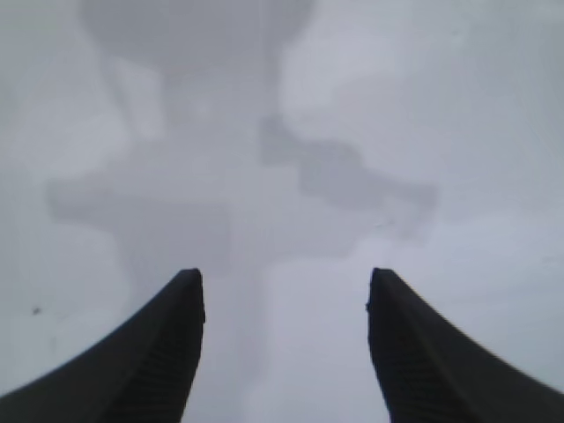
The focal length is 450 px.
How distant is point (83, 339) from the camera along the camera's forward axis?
8.99 inches

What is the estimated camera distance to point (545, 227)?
20.8 cm

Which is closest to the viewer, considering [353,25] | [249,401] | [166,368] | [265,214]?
[166,368]

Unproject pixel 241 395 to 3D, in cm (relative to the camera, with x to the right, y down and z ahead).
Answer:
(-2.4, 10.2, 24.0)

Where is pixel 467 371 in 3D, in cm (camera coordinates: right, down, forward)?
(3.0, 2.8, 7.6)

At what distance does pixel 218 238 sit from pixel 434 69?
0.389ft

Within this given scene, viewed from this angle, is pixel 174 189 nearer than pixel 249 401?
Yes

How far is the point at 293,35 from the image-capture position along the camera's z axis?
0.182 metres

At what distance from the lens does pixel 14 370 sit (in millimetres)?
234

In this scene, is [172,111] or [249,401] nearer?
[172,111]

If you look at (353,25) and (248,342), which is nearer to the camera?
(353,25)

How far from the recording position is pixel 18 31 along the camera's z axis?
18.2 cm

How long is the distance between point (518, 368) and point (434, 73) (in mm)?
155

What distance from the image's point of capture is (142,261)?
214 millimetres

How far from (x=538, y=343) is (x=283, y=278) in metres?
0.131

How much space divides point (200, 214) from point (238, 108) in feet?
0.168

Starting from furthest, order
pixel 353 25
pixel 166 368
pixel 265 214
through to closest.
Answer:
pixel 265 214
pixel 353 25
pixel 166 368

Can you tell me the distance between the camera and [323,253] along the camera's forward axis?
0.698ft

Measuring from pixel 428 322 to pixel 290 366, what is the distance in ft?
0.508

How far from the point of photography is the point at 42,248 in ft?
0.696

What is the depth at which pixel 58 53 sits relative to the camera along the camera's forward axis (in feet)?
0.605

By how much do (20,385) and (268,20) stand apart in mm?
219

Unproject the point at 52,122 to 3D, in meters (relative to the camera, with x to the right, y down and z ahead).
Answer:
(-0.099, -0.032, 0.193)
